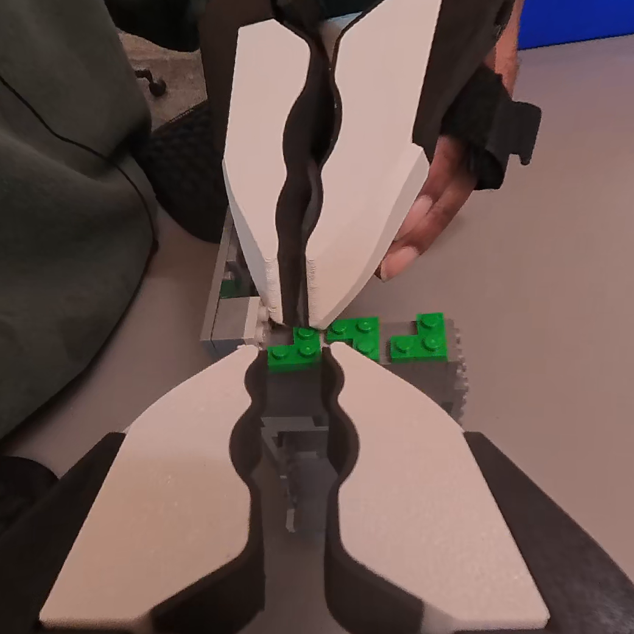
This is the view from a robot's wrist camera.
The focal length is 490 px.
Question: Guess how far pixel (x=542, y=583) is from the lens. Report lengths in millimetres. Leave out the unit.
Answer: 64

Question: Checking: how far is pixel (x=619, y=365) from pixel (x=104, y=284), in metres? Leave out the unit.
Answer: 0.300

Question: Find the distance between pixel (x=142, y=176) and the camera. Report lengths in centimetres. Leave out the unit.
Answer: 36.6

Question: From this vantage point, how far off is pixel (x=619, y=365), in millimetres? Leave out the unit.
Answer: 260

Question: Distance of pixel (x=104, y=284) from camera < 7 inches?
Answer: no

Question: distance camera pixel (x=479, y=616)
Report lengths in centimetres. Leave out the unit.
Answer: 6.0

